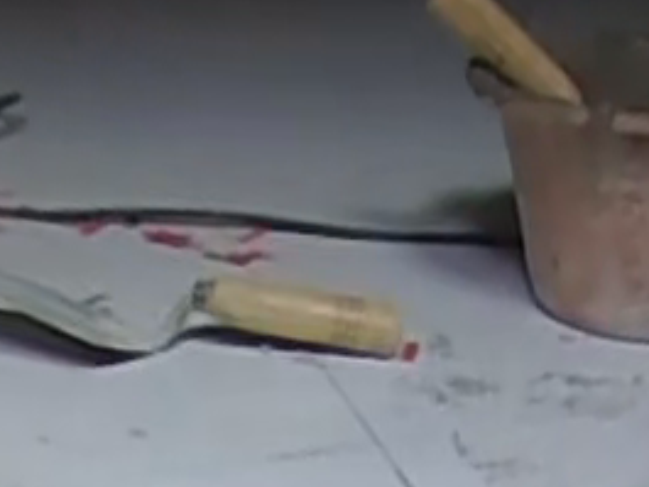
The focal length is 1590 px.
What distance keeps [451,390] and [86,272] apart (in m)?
0.30

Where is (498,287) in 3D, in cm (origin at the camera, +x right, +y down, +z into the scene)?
(12.7, 3.2, 115.5)

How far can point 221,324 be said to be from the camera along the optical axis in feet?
3.38

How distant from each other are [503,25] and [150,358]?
1.080 ft

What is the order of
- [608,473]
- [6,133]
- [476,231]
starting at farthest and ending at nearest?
1. [6,133]
2. [476,231]
3. [608,473]

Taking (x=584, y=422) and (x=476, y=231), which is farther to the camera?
(x=476, y=231)

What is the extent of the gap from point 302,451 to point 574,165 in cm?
25.2

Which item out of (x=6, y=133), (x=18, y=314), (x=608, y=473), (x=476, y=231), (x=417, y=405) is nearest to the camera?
(x=608, y=473)

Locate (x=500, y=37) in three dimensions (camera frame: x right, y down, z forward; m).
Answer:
(0.122, -0.143, 1.093)

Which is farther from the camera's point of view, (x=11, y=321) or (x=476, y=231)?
(x=476, y=231)

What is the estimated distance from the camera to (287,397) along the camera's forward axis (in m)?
0.95

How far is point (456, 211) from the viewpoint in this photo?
4.230ft

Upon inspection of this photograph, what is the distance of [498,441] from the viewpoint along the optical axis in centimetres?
90.0

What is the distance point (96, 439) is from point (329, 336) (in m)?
0.18

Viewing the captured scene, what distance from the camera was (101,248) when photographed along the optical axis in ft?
3.93

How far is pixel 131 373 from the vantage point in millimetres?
995

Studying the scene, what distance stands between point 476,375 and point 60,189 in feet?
2.33

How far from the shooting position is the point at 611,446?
89.2 cm

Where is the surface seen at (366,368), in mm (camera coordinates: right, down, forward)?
(27, 79, 1008)

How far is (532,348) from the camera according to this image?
1.05 meters

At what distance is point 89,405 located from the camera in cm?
96.1

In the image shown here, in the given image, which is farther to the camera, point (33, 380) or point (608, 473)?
point (33, 380)

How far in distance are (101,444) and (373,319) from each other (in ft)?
0.68
